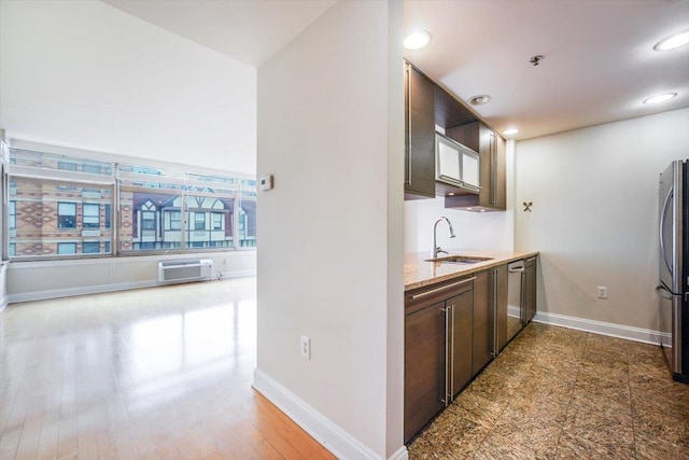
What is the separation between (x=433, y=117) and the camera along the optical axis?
2.07m

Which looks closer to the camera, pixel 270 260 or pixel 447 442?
pixel 447 442

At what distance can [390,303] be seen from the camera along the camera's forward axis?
50.6 inches

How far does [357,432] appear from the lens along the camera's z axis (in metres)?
1.40

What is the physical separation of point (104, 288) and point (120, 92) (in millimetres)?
4113

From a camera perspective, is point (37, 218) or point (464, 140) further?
point (37, 218)

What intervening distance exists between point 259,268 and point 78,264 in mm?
5221

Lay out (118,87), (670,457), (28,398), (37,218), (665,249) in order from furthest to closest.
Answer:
(37,218) > (118,87) > (665,249) > (28,398) > (670,457)

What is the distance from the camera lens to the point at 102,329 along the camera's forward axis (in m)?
3.39

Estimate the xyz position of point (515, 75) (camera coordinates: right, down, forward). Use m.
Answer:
(1.34, -1.21, 2.21)

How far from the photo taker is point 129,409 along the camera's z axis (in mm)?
1842

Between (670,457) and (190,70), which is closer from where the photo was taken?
(670,457)

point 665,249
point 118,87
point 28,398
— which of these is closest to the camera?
point 28,398

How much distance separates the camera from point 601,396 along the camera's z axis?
1976mm

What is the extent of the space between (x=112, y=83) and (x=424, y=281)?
11.6ft

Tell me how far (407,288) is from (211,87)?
293 cm

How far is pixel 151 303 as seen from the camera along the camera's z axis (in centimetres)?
459

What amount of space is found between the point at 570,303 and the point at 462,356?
98.1 inches

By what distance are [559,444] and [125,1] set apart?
3309 mm

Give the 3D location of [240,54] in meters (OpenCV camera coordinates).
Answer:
(-0.72, -1.22, 1.95)

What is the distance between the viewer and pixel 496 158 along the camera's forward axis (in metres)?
3.37

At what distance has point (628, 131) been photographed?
122 inches

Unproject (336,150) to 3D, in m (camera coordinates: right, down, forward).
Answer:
(-0.04, -0.43, 1.52)
